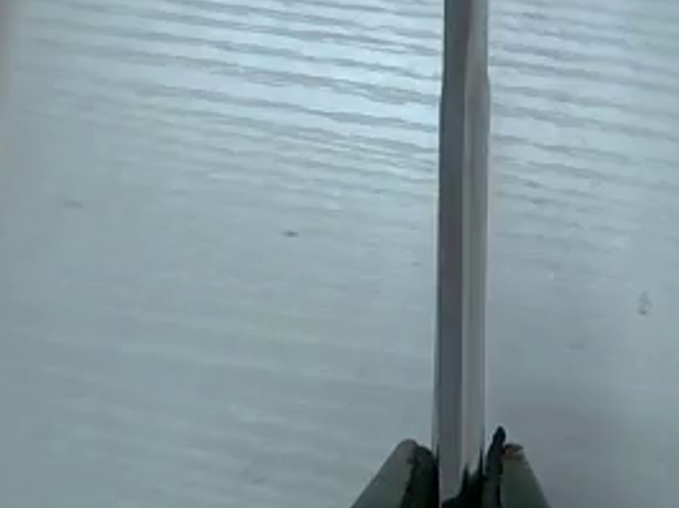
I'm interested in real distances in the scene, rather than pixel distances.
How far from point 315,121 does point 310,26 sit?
1.8 centimetres

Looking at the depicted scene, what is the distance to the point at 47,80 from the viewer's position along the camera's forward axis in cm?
21.2

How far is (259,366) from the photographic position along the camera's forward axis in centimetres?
20.5

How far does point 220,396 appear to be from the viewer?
206mm

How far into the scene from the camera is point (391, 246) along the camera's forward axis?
0.20m

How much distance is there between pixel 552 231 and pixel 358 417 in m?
0.05

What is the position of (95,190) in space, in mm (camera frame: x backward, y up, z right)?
(-210, 12, -47)

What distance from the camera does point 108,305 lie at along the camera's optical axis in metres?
0.21

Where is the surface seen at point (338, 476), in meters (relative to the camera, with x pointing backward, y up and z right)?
(-0.202, -0.045, 0.000)

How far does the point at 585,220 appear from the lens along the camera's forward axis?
0.20 metres

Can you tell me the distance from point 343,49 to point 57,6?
0.06 meters

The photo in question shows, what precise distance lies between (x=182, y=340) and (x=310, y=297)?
27 millimetres

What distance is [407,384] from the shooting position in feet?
0.66

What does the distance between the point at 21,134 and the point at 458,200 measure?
87mm

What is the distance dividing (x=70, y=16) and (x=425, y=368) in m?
0.10

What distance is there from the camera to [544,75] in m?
0.20

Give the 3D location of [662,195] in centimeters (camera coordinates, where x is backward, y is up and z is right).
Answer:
(-19.3, 1.2, 6.4)

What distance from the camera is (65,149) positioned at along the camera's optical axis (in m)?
0.21
